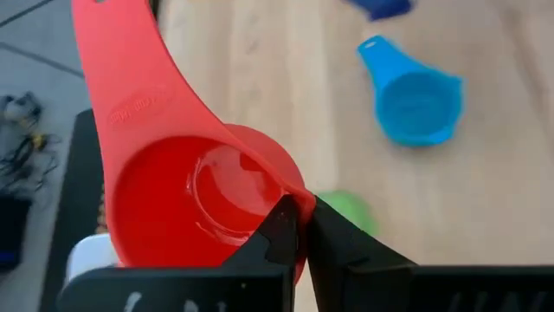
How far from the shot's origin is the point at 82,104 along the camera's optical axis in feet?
6.56

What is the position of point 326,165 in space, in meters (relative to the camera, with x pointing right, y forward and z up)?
(0.053, 0.313, -0.008)

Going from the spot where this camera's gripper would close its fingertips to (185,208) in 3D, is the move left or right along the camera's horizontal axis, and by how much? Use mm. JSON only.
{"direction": "left", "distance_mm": 53}

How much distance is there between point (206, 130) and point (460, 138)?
0.866 feet

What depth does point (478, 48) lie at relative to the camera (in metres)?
0.28

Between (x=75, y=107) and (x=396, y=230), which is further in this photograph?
(x=75, y=107)

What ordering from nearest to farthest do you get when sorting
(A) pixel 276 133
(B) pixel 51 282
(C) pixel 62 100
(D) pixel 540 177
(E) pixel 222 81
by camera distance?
(D) pixel 540 177
(A) pixel 276 133
(E) pixel 222 81
(B) pixel 51 282
(C) pixel 62 100

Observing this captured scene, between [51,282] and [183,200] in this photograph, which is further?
[51,282]

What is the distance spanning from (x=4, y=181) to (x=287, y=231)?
2.82 m

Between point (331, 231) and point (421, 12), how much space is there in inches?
13.47

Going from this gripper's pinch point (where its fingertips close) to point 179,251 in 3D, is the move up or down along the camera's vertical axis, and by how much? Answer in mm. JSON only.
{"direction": "down", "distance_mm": 21}

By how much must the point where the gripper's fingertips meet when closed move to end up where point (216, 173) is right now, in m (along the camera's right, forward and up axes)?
(-0.039, 0.019, 0.012)

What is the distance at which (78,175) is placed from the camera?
1.73 metres

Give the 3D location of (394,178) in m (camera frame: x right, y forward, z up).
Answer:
(0.116, 0.282, -0.020)

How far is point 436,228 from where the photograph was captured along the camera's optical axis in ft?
0.84

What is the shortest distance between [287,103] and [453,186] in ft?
0.67

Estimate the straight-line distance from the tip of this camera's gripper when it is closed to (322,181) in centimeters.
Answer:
20.4

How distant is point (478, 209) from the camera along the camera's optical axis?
248mm

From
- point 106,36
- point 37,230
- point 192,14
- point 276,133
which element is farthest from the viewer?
point 37,230

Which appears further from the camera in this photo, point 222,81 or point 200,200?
point 222,81

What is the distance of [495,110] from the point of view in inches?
10.35

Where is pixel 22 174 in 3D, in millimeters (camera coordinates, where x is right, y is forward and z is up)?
(-1869, 2016, -114)

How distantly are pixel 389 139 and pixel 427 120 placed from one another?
42 mm

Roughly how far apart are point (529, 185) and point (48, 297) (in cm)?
214.3

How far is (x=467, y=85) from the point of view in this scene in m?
0.28

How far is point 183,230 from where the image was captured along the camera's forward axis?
12.6cm

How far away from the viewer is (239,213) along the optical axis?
13.1cm
